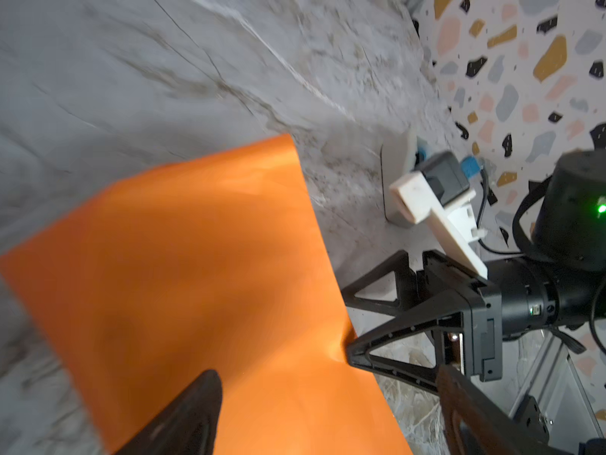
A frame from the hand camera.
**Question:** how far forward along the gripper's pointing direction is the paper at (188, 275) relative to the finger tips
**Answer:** 52 millimeters

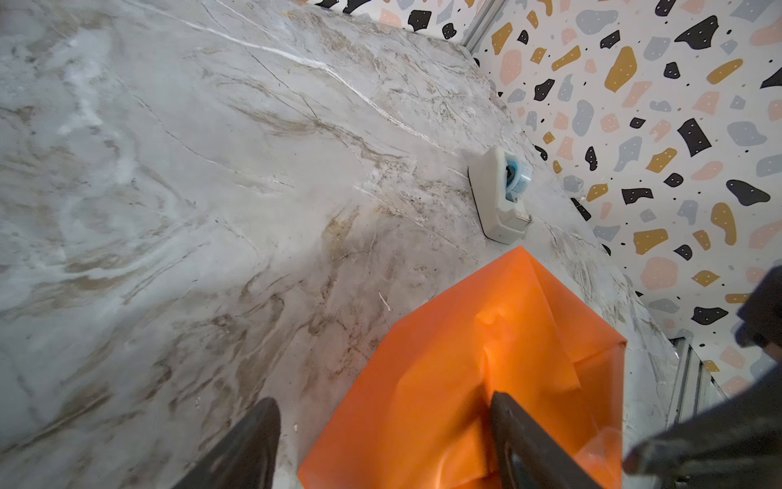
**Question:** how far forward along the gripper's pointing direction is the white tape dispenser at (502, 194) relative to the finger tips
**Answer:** 279 millimeters

